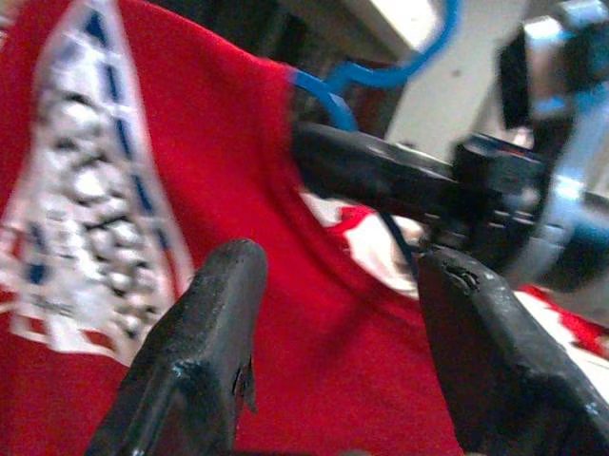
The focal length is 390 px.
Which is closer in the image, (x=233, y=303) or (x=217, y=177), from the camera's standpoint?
(x=233, y=303)

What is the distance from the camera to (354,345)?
0.581 ft

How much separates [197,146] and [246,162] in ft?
0.087

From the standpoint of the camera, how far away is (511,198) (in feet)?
0.471

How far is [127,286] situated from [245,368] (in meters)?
0.162

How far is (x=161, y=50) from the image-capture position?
18.5 cm

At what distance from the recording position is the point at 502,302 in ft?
0.227

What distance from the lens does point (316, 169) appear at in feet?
0.560

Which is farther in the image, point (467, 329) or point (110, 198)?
point (110, 198)

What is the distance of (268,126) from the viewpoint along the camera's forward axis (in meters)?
0.174

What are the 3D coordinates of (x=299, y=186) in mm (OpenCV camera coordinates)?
(-4, -20, 178)

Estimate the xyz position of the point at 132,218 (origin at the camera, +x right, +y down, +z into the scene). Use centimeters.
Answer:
(-9.3, -0.6, 20.5)

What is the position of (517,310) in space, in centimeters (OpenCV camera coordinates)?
(3.7, 1.4, 6.8)

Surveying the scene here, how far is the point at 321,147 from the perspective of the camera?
0.167 meters

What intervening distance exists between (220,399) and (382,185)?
0.125m

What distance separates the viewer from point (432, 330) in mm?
88

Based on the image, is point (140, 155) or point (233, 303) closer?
point (233, 303)

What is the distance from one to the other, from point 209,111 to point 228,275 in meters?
0.130

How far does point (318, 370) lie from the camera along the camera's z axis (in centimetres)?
17.7

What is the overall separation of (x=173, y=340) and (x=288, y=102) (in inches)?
5.18
